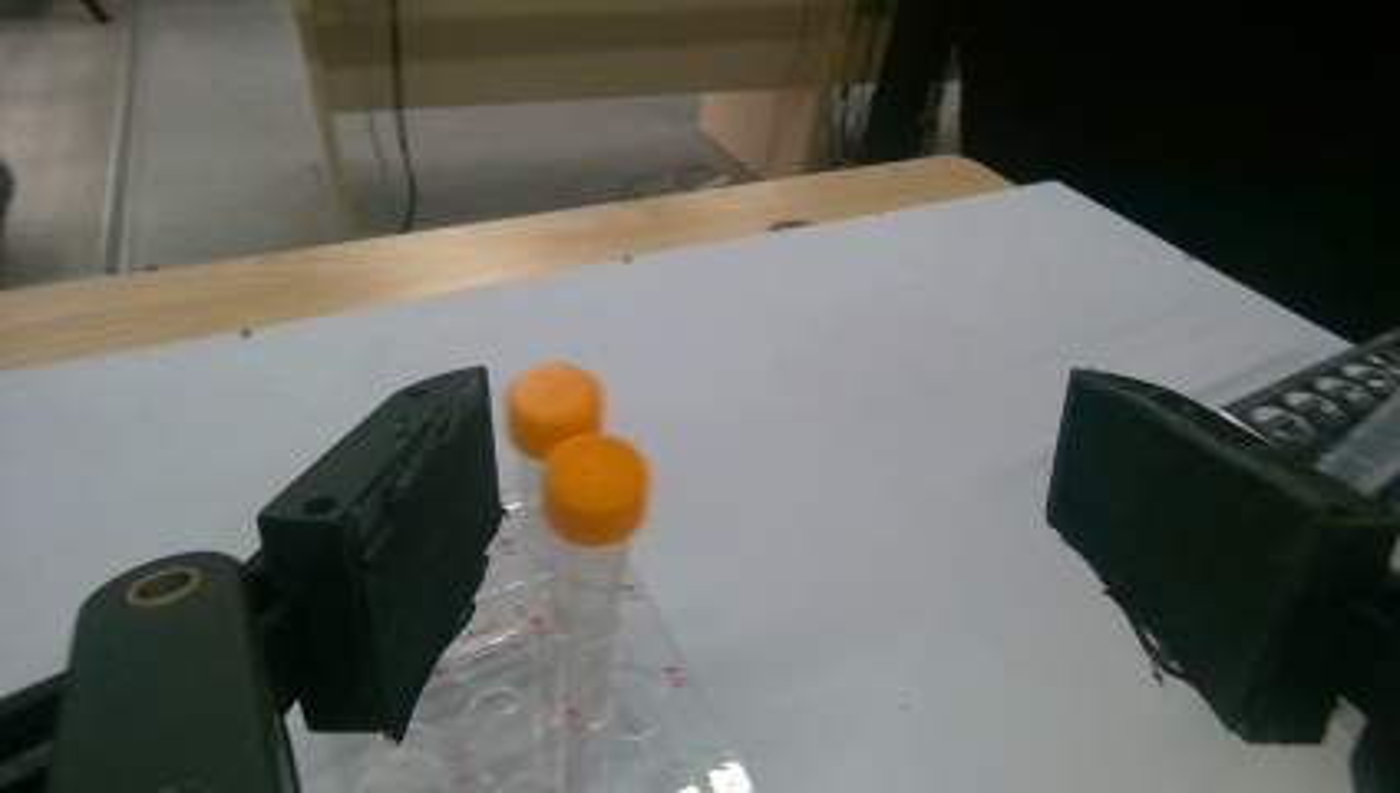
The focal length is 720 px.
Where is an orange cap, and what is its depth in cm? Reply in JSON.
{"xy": [595, 467], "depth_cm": 13.9}
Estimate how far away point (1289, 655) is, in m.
0.068
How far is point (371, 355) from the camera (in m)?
0.335
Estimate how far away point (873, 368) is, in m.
0.376
